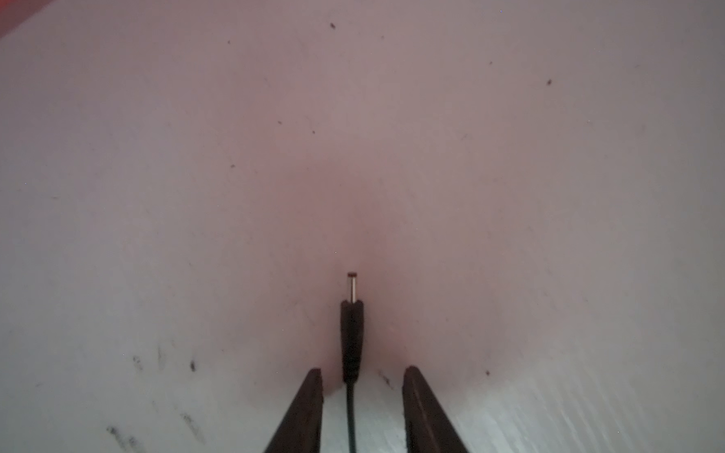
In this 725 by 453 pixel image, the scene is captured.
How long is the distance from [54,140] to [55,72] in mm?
26

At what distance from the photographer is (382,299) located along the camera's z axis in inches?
3.88

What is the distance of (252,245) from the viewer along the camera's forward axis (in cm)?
10.2

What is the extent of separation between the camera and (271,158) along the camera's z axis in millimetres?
102

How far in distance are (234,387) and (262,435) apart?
1.9cm

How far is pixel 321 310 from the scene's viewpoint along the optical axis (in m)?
0.100

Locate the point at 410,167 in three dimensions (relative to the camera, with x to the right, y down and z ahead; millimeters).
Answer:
(17, -20, 99)

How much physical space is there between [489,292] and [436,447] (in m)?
0.051

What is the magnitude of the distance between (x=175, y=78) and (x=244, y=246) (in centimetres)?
6.7

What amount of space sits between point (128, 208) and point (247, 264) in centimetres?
5.2

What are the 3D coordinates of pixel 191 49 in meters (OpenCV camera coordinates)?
(-0.066, -0.064, 0.104)

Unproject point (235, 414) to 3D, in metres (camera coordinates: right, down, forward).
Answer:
(-0.047, 0.066, 0.101)

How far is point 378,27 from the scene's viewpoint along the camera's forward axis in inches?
3.94

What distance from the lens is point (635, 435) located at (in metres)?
0.093

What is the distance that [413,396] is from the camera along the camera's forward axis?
0.078m

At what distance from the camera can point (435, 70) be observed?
0.324 feet

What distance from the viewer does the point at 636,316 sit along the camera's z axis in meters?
0.093

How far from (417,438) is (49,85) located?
17.9 cm
